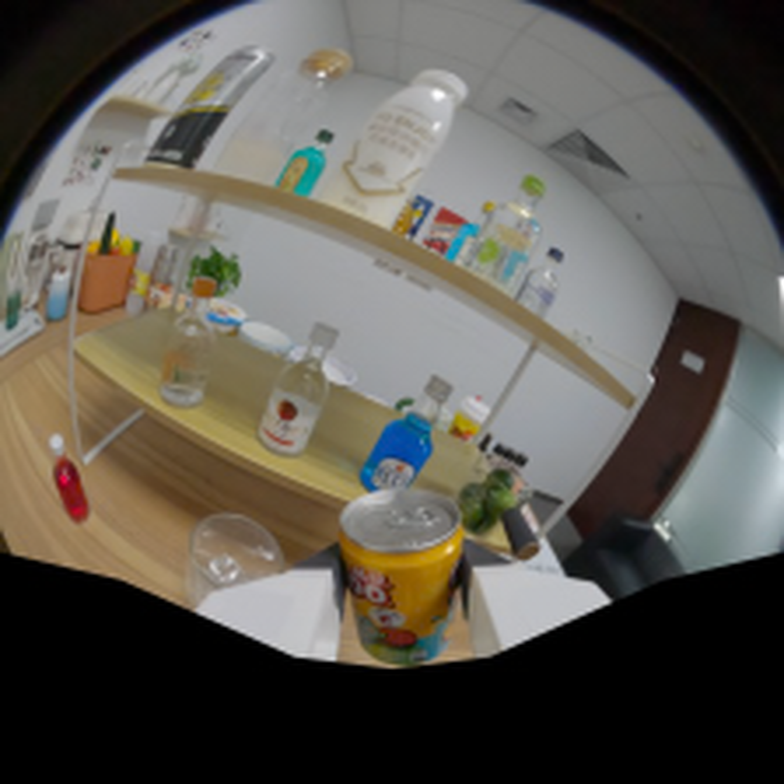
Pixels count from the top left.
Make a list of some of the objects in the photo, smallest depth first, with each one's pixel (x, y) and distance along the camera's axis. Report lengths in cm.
clear glass bottle: [502, 253]; 16.4 cm
clear glass bottle: [190, 344]; 17.6 cm
clear wine glass: [225, 547]; 18.1 cm
clear glass bottle: [299, 393]; 19.4 cm
small teal bottle: [400, 453]; 21.2 cm
small teal bottle: [306, 166]; 22.3 cm
two-tier wooden shelf: [222, 379]; 25.8 cm
clear glass bottle: [540, 285]; 26.8 cm

